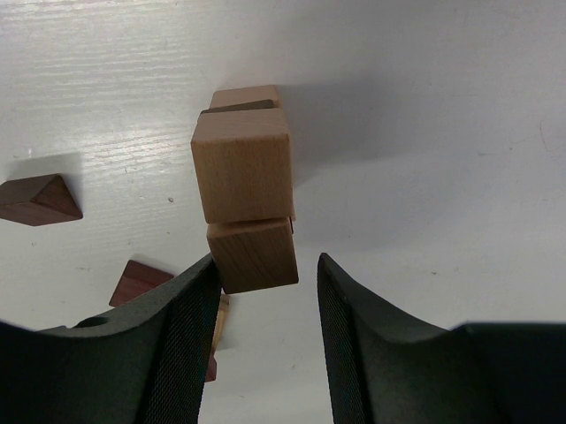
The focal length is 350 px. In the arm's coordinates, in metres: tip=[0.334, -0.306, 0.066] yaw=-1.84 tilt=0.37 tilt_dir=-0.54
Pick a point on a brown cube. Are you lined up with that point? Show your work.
Brown cube: at (252, 252)
Going straight down, the gripper lands at: (268, 255)
Gap right in the image ≈ -0.006 m
Gap up in the image ≈ 0.018 m
Image right, in the arm's axes = (cos(yaw), sin(yaw)) = (cos(-1.84), sin(-1.84)) = (-0.266, -0.964)
Image up, in the arm's axes = (-sin(yaw), cos(yaw)) = (0.964, -0.266)
Move = gap right × image right + gap up × image up = -0.006 × (-0.266, -0.964) + 0.018 × (0.964, -0.266) = (0.019, 0.001) m
New position = tip + move = (0.334, -0.306) + (0.019, 0.001) = (0.353, -0.305) m
Length of the move = √(0.019² + 0.001²) = 0.019 m
Lined up (within 0.02 m)? 0.019 < 0.02, so yes
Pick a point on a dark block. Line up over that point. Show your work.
Dark block: at (36, 200)
Going straight down, the gripper lands at: (268, 255)
Gap right in the image ≈ -0.106 m
Gap up in the image ≈ 0.015 m
Image right, in the arm's axes = (cos(yaw), sin(yaw)) = (cos(-1.84), sin(-1.84)) = (-0.266, -0.964)
Image up, in the arm's axes = (-sin(yaw), cos(yaw)) = (0.964, -0.266)
Move = gap right × image right + gap up × image up = -0.106 × (-0.266, -0.964) + 0.015 × (0.964, -0.266) = (0.043, 0.098) m
New position = tip + move = (0.334, -0.306) + (0.043, 0.098) = (0.377, -0.208) m
Length of the move = √(0.043² + 0.098²) = 0.107 m
Lined up before the move (within 0.02 m)? 0.107 ≥ 0.02, so no
